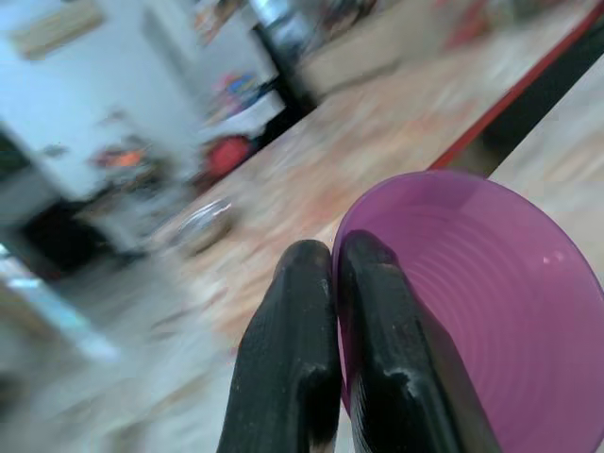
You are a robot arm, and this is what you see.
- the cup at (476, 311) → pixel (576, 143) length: 358 millimetres
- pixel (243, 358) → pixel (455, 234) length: 91 millimetres
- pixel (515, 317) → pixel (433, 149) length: 474 millimetres
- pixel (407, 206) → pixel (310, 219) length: 454 millimetres
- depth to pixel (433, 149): 558 millimetres
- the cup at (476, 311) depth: 130 millimetres
